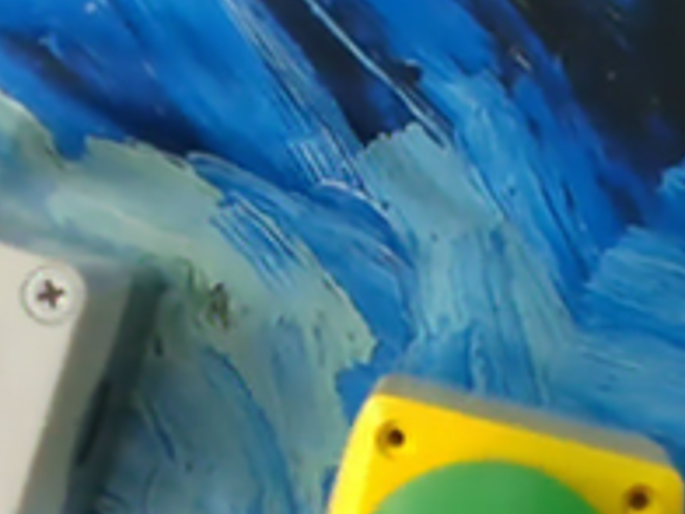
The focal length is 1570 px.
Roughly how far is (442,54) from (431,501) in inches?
5.08

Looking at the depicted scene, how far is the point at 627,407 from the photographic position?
1.280 ft

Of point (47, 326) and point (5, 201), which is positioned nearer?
point (47, 326)

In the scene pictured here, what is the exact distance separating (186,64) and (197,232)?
0.04 m

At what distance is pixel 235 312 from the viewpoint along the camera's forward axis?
39.8 cm

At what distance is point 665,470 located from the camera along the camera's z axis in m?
0.33

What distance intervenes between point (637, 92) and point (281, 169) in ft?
0.30

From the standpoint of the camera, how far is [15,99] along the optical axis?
1.311ft

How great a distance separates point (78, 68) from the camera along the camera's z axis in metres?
0.40

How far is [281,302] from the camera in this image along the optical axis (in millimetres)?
397

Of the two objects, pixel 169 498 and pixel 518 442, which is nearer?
pixel 518 442

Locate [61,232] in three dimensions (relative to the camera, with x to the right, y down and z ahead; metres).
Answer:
(-0.071, -0.006, 0.400)

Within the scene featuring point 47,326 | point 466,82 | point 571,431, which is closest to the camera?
point 47,326

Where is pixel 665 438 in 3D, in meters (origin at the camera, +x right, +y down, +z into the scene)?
(0.081, 0.045, 0.390)

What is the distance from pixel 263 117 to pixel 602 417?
0.371 ft

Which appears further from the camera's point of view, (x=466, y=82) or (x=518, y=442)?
(x=466, y=82)

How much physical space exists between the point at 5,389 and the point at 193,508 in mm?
93

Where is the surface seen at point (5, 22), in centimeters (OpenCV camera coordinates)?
(-8.4, -5.9, 40.0)

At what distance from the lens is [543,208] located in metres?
0.39

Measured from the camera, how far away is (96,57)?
0.40 meters

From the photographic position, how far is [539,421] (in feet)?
1.16

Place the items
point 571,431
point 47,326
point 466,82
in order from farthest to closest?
point 466,82, point 571,431, point 47,326

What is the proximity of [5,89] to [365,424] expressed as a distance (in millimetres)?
136
